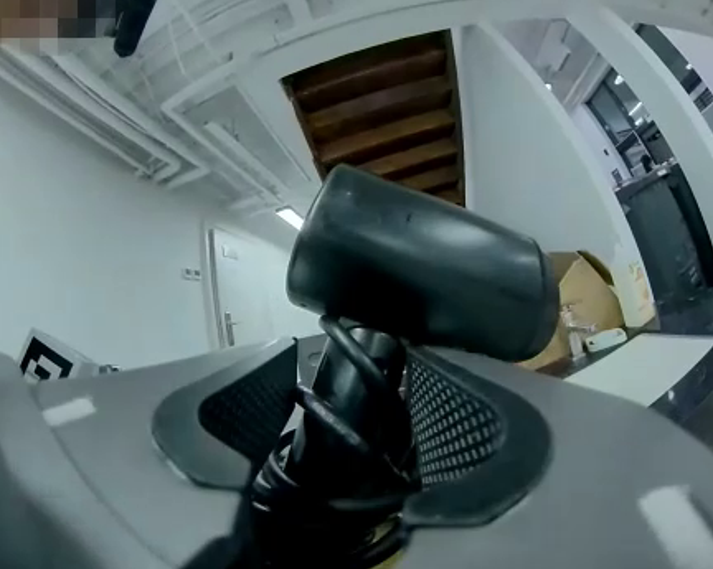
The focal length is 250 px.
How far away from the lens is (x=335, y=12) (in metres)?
0.95

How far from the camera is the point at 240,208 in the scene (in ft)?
9.18

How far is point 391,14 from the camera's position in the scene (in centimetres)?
89.6

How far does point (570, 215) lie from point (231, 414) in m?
1.65

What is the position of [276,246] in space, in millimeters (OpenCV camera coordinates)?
(-1266, -571, 3804)

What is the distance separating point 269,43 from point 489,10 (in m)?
1.45

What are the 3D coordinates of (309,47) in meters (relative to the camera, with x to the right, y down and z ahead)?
(-0.286, -1.371, 1.031)

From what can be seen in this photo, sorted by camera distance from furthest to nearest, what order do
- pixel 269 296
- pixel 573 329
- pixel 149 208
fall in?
pixel 269 296 > pixel 149 208 > pixel 573 329

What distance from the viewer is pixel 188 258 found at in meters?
2.08

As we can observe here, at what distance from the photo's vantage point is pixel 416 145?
193.4 centimetres

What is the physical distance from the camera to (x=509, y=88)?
1092mm

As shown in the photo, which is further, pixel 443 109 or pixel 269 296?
pixel 269 296

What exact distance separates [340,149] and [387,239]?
2.05 metres

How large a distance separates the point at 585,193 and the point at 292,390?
1508 millimetres

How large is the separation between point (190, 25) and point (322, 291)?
75.30 inches

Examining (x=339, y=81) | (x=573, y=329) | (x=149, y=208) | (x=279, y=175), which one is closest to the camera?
(x=573, y=329)

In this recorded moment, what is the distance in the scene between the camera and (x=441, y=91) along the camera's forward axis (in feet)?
4.91

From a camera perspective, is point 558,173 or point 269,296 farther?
point 269,296

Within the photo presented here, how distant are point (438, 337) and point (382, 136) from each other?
207.4cm

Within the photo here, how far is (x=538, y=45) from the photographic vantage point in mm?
1581

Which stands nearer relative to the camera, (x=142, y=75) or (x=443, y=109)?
(x=142, y=75)

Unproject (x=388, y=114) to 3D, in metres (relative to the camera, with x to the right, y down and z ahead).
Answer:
(0.264, -1.338, 1.672)

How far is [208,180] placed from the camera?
2.25m
